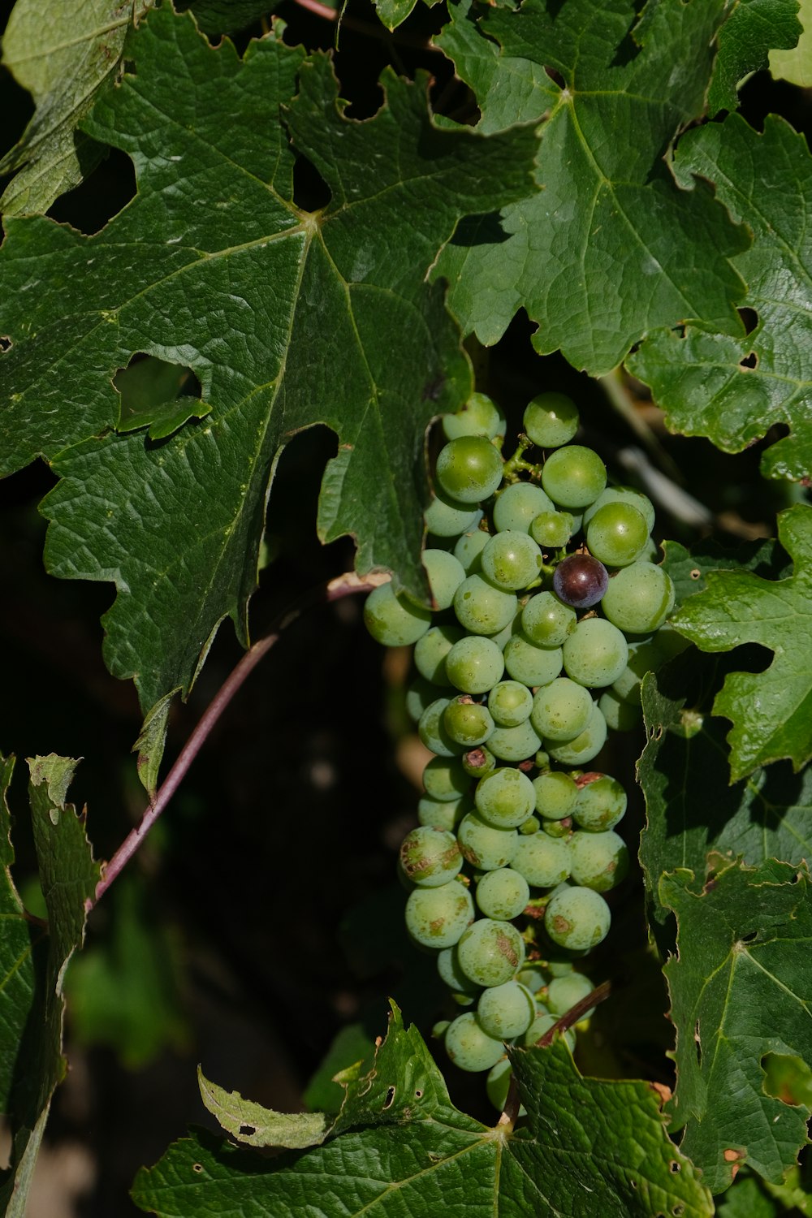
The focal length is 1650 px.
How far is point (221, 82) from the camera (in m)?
0.297
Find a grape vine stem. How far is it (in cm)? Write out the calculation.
Pixel: (217, 710)
Opposite edges: (85, 908), (346, 572)
Size in the image = √((346 - 85)² + (908 - 572)²) = 425 px
True size ≈ 8.7 cm
Distance = focal length × true size / size in the image = 1650 × 8.7 / 425 = 33.8 cm
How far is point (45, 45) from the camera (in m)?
0.304
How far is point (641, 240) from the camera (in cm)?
29.9
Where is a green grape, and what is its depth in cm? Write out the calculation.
Pixel: (639, 598)
Opposite edges: (614, 623), (666, 572)
Size in the image = √((666 - 614)² + (623 - 572)²) = 73 px
True size ≈ 1.4 cm
Distance = focal length × true size / size in the image = 1650 × 1.4 / 73 = 31.6 cm
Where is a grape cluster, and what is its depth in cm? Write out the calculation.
Pixel: (520, 715)
Opposite edges: (500, 1105), (544, 394)
Size in the image = √((544 - 500)² + (1105 - 394)²) = 712 px
True size ≈ 13.7 cm
Distance = focal length × true size / size in the image = 1650 × 13.7 / 712 = 31.7 cm
